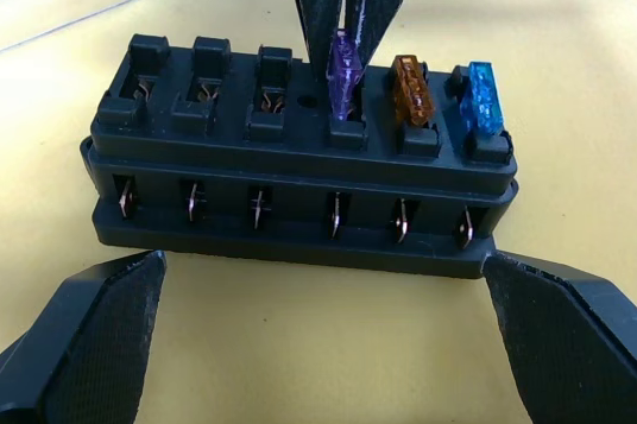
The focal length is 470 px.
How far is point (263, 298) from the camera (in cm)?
11.1
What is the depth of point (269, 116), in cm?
9.6
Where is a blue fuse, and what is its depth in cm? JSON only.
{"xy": [479, 105], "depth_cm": 9.7}
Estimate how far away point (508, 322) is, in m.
0.088
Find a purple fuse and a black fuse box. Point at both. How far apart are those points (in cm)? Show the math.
Purple fuse: pixel (345, 67), depth ≈ 9.7 cm
Black fuse box: pixel (218, 153), depth ≈ 9.8 cm
Difference across the image ≈ 3.2 cm
Depth difference = 9.8 - 9.7 = 0.1 cm
Total distance = sqrt(difference across the image^2 + depth difference^2) = sqrt(3.2^2 + 0.1^2) = 3.2 cm
